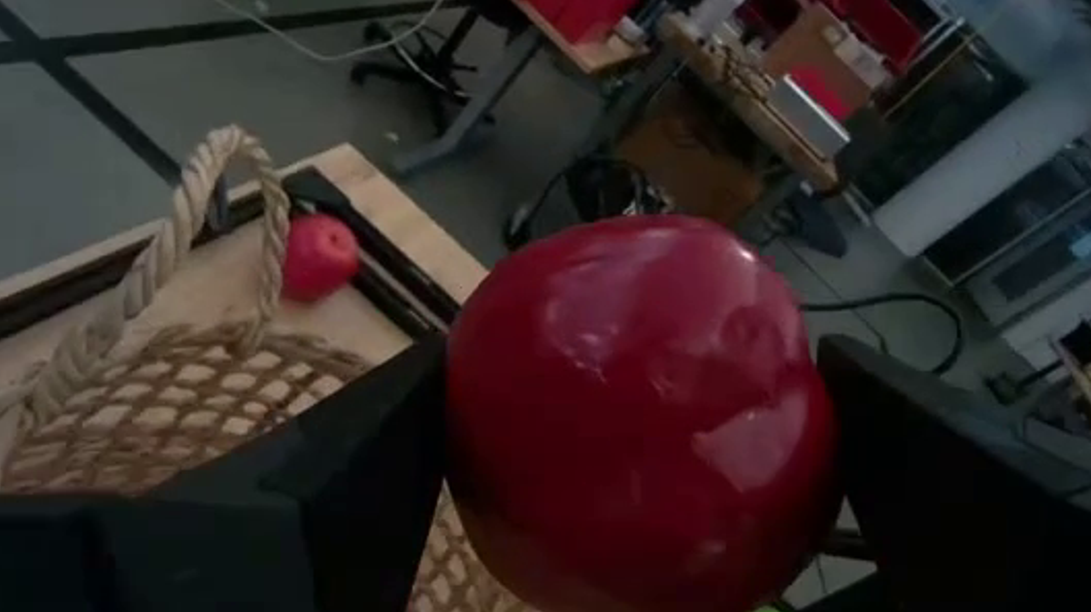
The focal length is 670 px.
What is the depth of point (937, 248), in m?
5.803
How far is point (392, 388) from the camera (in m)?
0.083
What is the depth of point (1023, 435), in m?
0.071
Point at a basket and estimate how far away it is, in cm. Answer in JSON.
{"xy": [149, 390], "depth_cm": 31.5}
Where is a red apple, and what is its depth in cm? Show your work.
Location: (322, 254)
Opposite edges: (315, 299), (328, 218)
Apparent size = sqrt((328 - 315)^2 + (299 - 218)^2) = 82 px
Real size: about 5.9 cm
Distance from the camera = focal length * real size / apparent size = 670 * 5.9 / 82 = 48.2 cm
